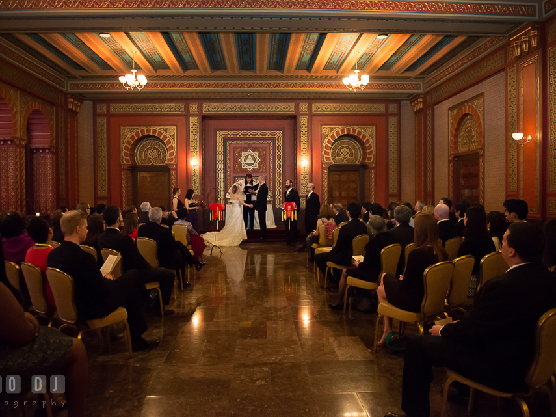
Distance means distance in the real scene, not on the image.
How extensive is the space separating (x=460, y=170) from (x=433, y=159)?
3.51 feet

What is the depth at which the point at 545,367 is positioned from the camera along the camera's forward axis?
71.9 inches

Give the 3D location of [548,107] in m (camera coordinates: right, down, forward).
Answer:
(4.34, -1.63, 6.43)

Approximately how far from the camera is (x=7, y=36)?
750cm

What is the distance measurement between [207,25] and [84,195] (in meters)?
6.95

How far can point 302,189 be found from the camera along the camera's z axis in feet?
37.7

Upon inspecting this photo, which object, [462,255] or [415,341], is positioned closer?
[415,341]

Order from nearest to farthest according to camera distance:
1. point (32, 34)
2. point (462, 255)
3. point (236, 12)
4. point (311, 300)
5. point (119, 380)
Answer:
point (119, 380), point (462, 255), point (311, 300), point (236, 12), point (32, 34)

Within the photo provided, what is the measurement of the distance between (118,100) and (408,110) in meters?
8.34

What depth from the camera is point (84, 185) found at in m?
11.2

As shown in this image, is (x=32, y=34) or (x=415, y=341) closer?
(x=415, y=341)

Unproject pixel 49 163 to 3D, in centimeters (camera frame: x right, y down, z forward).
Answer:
(-567, -111, 972)

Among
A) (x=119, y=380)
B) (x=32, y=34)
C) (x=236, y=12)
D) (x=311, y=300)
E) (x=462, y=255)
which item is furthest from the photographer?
(x=32, y=34)

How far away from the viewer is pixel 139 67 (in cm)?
977

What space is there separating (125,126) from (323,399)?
34.7 ft

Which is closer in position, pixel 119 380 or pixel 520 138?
pixel 119 380

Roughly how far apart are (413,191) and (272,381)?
9.93 meters

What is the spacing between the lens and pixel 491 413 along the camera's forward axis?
2.30m

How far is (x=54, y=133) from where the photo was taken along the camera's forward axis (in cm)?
984

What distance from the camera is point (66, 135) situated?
10.4 metres

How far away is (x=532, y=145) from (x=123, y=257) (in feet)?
21.9

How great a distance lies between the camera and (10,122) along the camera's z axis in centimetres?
820

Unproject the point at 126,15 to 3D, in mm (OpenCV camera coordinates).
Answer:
(-2345, -2978, 6093)
